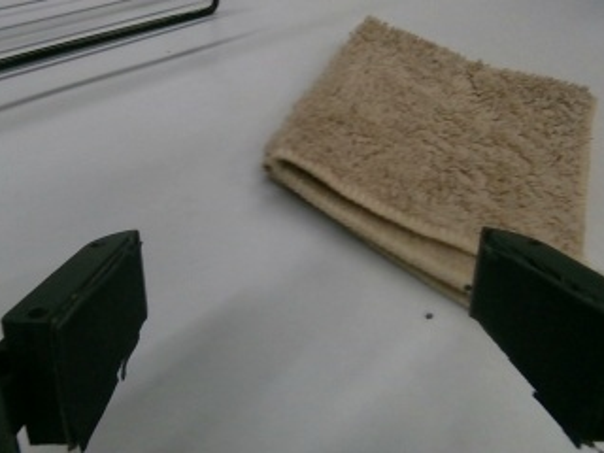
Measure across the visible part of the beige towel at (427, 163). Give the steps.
True span ≈ 13.1 cm
Endpoints: (288, 119), (583, 214)
Span in the image = √((583 - 288)² + (214 - 119)²) = 310 px
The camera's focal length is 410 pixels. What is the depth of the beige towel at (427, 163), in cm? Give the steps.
Distance = focal length · true span / span in the image = 410 · 13.1 / 310 = 17.3 cm
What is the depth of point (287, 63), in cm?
22.4
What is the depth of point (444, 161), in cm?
17.3
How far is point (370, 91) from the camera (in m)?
0.196
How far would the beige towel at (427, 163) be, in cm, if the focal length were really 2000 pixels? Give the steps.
Distance = focal length · true span / span in the image = 2000 · 13.1 / 310 = 84.5 cm
